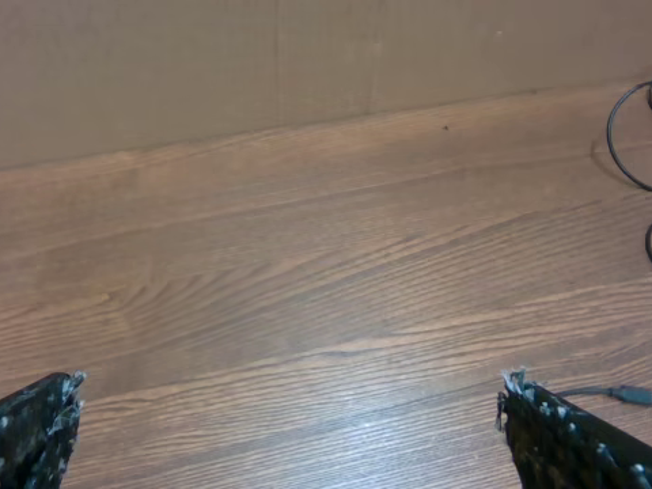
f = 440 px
What depth would a depth sensor at the camera report for the surface at 48,270? (in inches) Number only.
19.5

Work out how much farther the surface at 29,117 lies from the camera than the surface at 264,379 does. (in inches) Number only.
5.3

Estimate the camera's range to the surface at 154,184. (in inches) Number only.
23.4

